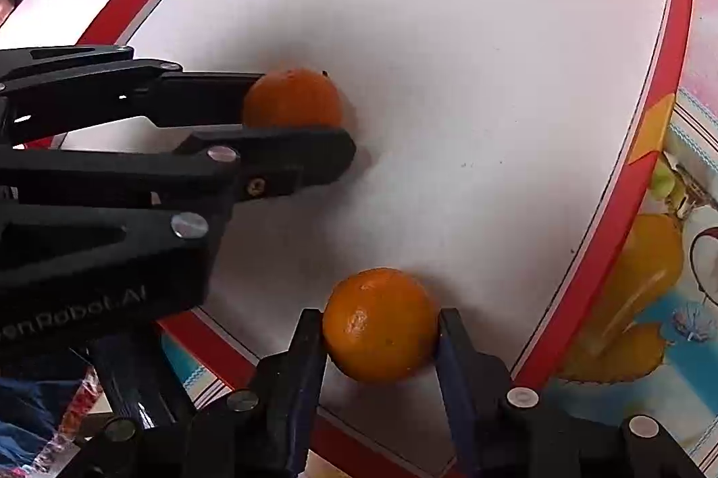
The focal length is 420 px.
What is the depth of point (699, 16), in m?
0.139
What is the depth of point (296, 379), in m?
0.086
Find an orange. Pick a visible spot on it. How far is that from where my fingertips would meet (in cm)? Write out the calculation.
Where the fingertips would meet: pixel (378, 329), depth: about 12.9 cm
Orange: pixel (381, 321), depth: about 10.3 cm
Ahead = object depth - fingertip depth = 10.3 - 12.9 = -2.6 cm
Right of the fingertips: about 0.0 cm
Down from the fingertips: about -0.9 cm
Total distance = sqrt(ahead^2 + right^2 + down^2) = sqrt((-2.6)^2 + 0.0^2 + (-0.9)^2) = 2.8 cm
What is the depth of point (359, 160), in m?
0.144
